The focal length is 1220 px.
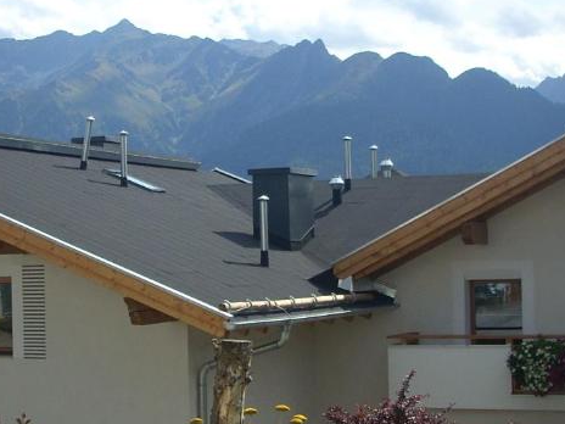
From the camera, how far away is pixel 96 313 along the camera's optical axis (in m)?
15.5

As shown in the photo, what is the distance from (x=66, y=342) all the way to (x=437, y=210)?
235 inches

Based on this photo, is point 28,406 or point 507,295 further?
point 507,295

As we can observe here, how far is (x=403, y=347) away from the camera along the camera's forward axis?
18.2 m

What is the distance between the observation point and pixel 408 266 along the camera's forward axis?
19268 millimetres

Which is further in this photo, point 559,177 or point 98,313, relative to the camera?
point 559,177

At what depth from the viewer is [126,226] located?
57.6 feet

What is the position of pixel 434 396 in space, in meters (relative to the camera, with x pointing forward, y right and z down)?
(18.12, 2.22, 2.72)

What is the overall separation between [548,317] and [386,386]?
2645mm

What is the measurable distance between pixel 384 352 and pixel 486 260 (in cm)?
212

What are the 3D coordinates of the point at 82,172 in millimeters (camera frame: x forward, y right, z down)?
(21317, -3540, -700)

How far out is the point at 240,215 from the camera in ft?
73.9

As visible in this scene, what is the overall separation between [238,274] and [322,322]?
233 cm

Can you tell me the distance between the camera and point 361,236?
21.4 metres

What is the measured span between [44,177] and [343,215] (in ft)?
19.6

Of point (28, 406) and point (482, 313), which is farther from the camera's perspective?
point (482, 313)

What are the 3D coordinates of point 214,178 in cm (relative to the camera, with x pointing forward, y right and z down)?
(2657, -148, -73)

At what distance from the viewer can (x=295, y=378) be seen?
18297 mm

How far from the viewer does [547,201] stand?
18.7 meters

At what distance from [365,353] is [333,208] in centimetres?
471

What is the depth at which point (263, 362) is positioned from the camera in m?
16.9
